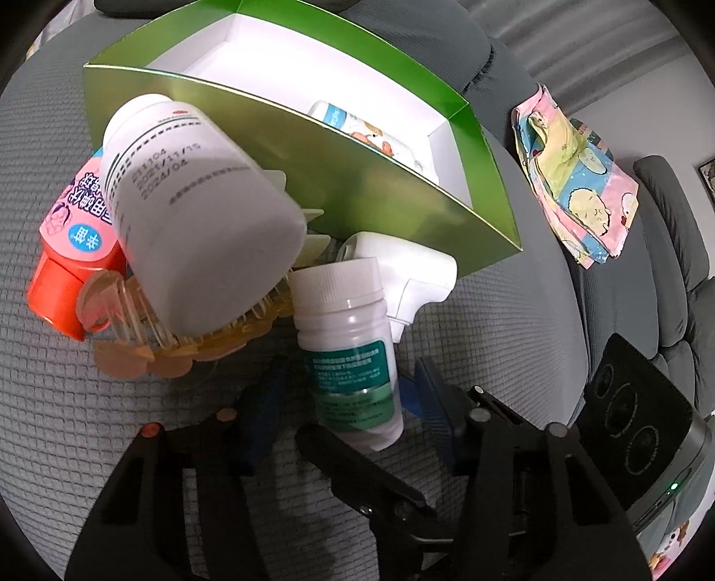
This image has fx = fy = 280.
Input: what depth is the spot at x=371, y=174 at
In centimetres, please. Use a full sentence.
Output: The distance from the camera to the spot at x=371, y=174 is 11.4 centimetres.
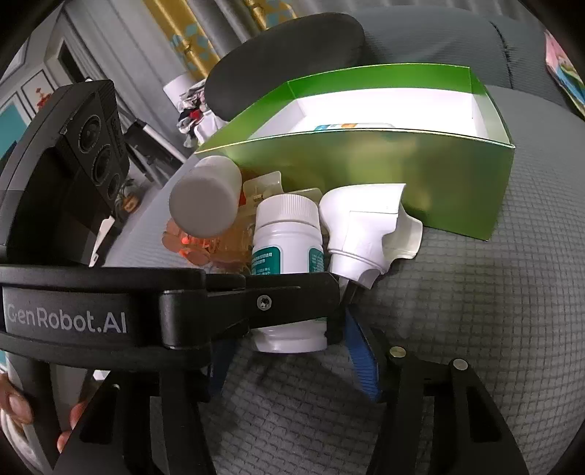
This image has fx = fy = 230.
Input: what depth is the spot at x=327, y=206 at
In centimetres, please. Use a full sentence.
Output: The distance from the camera to the spot at x=327, y=206 is 12.3 centimetres.
